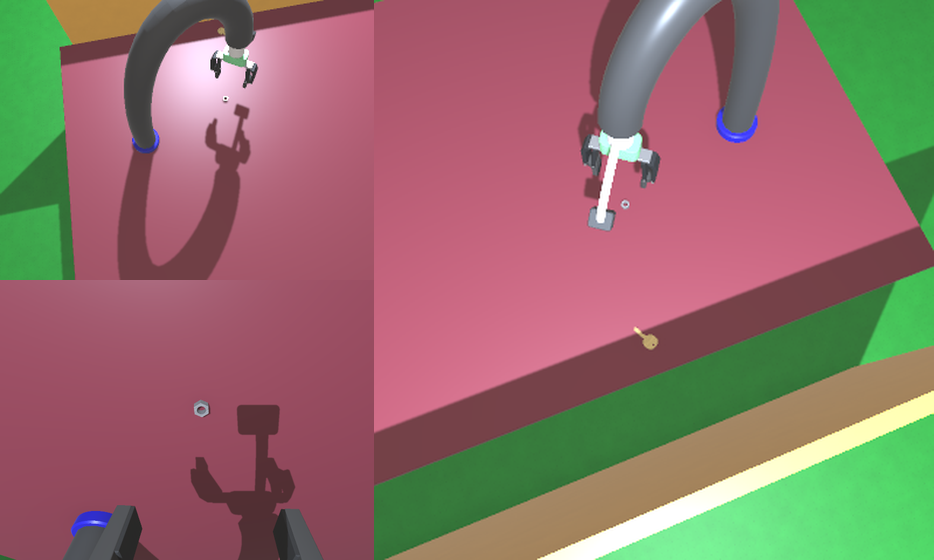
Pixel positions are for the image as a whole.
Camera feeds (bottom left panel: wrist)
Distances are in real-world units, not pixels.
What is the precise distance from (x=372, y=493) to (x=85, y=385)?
0.457 m

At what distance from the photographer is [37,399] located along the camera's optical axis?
9.25 inches

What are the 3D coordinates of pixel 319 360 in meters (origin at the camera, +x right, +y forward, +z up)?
(0.136, 0.183, 0.060)

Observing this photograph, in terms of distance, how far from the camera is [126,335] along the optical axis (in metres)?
0.187

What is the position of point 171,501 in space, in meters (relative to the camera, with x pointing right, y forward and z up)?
(-0.024, 0.330, -0.137)

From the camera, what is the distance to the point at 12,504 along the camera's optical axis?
35.5cm

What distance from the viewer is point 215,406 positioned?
8.74 inches

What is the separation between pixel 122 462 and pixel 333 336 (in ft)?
0.957

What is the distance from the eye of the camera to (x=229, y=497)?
1.037 ft

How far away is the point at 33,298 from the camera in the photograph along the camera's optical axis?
178 mm

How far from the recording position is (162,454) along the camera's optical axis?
27.0 centimetres

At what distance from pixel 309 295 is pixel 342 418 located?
0.489ft

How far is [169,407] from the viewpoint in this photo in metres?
0.228

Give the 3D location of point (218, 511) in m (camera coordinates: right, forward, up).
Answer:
(0.059, 0.340, -0.164)

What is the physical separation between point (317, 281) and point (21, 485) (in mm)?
451

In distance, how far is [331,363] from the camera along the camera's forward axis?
0.183 metres
